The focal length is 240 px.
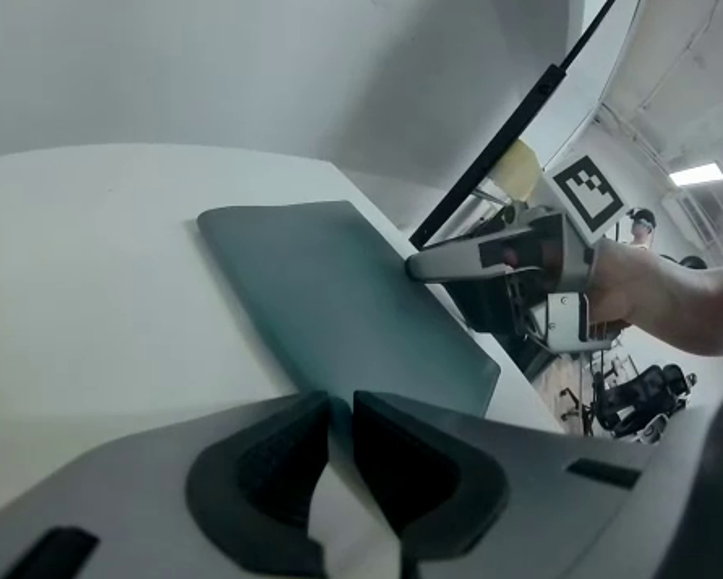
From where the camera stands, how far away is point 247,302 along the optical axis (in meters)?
0.130

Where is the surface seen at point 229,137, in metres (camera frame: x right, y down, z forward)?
(-0.243, -0.286, 0.369)

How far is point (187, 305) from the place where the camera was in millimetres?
106

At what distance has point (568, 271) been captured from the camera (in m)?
0.148

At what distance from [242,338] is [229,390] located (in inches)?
1.08

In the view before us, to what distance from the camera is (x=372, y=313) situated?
161 mm

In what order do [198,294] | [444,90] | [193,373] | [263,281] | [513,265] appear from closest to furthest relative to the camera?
[193,373], [198,294], [263,281], [513,265], [444,90]

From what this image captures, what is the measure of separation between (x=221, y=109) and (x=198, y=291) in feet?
1.302

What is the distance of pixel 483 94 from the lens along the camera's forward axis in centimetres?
75.2

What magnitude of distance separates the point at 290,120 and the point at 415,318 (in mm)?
482

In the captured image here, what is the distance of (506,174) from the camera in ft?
1.466

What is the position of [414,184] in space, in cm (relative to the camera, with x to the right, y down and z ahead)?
(24.2, -47.1, 103.6)

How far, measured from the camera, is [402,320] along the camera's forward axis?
0.569 feet

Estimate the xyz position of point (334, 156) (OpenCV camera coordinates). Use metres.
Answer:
(-0.068, -0.359, 0.602)

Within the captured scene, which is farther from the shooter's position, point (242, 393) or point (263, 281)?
point (263, 281)

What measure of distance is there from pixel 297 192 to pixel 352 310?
0.493 ft

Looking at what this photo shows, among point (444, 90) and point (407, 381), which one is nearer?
point (407, 381)

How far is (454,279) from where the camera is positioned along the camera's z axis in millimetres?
190

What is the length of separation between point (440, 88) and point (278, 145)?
0.538 meters

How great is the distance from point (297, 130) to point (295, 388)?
0.531 metres

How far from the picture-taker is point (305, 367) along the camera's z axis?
4.96 inches

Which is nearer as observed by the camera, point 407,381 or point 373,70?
point 407,381

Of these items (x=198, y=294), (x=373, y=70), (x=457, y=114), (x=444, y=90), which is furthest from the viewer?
(x=457, y=114)
